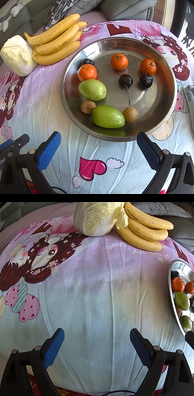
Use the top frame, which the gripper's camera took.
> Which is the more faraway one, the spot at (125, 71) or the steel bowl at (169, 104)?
The spot at (125, 71).
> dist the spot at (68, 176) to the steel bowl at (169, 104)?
Approx. 23.9 centimeters.
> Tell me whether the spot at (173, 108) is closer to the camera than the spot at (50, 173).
Yes.
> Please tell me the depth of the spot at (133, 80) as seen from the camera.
Approx. 18.0 centimeters.
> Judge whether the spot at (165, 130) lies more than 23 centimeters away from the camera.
No.
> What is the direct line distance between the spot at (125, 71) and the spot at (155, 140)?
Approx. 15.4 centimeters.
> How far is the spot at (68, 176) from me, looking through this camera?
Approx. 12.7 centimeters.
